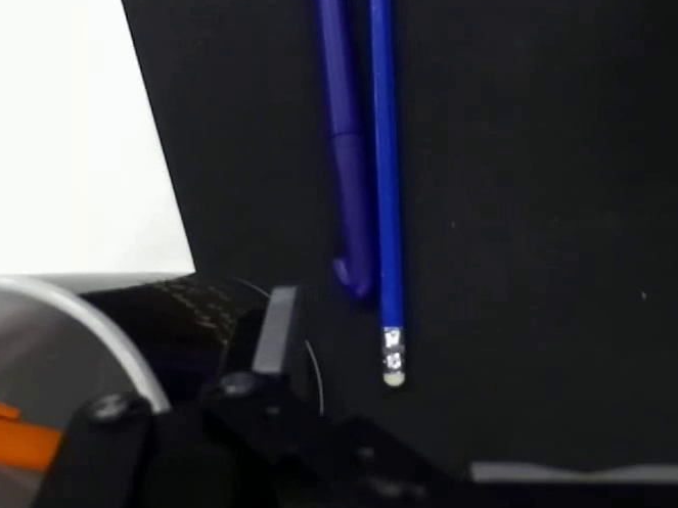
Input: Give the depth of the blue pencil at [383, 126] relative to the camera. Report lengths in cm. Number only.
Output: 22.4
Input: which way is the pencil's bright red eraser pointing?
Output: the eraser is actually whitish, not red, and it points toward the bottom of the photo.
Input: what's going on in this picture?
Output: a purple pen and a blue pencil lie side by side on a black surface, with a white sheet at the upper left and part of a dark gripper near a rimmed container holding something orange at the lower left.
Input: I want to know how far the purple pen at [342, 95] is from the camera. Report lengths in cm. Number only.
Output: 22.5
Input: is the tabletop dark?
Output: yes, it's black
